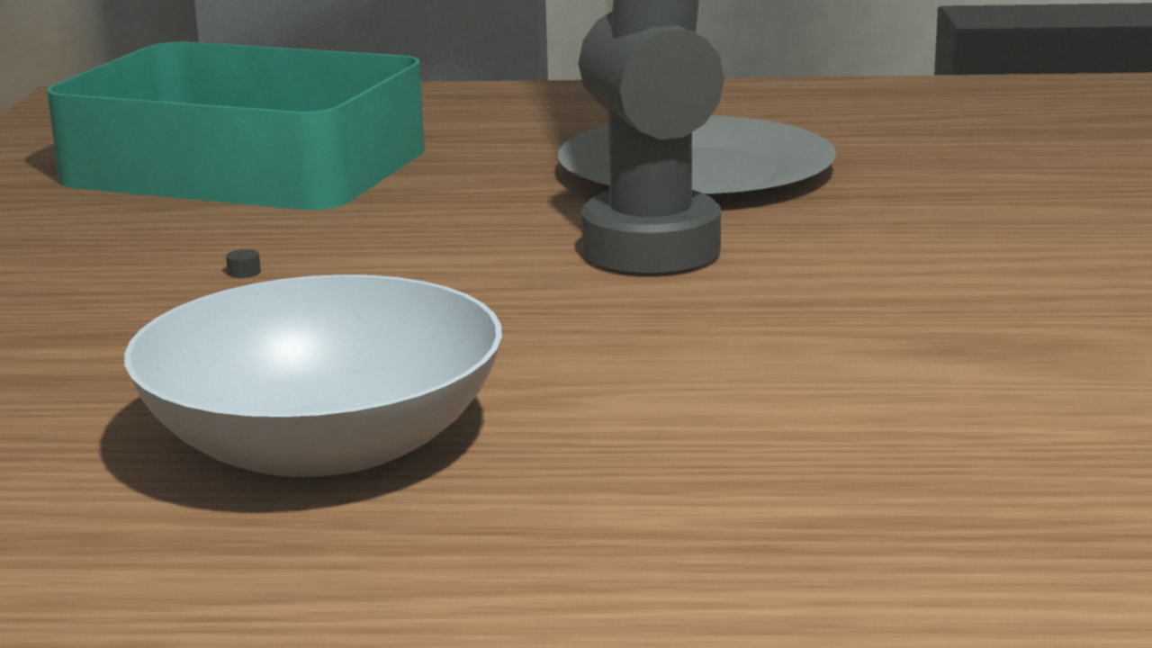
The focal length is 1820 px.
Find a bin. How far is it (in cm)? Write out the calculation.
Position in the image: (238, 138)
Endpoints: (50, 113), (423, 136)
Span in pixels = sqrt((423 - 50)**2 + (136 - 113)**2) = 374 px
Physical span ~ 28.1 cm
Distance from the camera = focal length * physical span / span in pixels = 1820 * 28.1 / 374 = 136.7 cm
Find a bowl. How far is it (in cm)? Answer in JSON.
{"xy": [315, 370], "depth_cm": 100.0}
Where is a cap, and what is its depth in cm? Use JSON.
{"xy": [243, 264], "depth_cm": 117.7}
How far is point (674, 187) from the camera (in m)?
1.164
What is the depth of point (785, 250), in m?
1.206
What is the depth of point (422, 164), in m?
1.413
